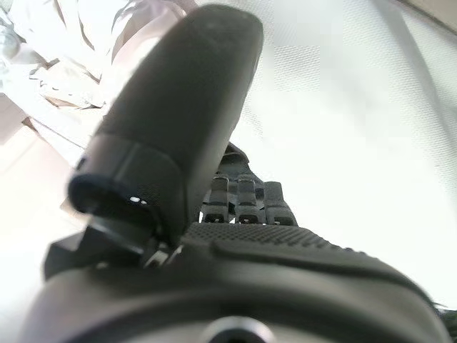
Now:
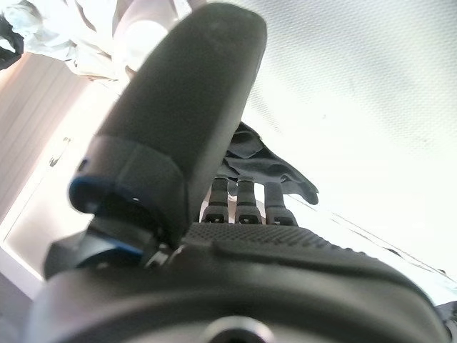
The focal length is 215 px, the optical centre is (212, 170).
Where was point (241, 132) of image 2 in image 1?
[230, 154]
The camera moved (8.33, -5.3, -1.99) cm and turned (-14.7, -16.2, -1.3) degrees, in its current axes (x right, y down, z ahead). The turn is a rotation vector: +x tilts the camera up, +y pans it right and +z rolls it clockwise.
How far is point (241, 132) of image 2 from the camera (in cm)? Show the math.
Match in image 1: (230, 154)
Lens distortion: small
With the camera's turn undone = (230, 154) rotated by (14.7, 16.2, 1.3) degrees = (299, 94)
Shift in x = 299 - 241 = 58 px
Pixels from centre = 299 - 212 = 87 px
Depth = (focal length * move right - pixels from centre * move ahead) / shift = (215 * 8.33 - 87 * (-1.99)) / 58 = (1790.95 - (-173.13)) / 58 = 1964.08 / 58 = 33.9 cm
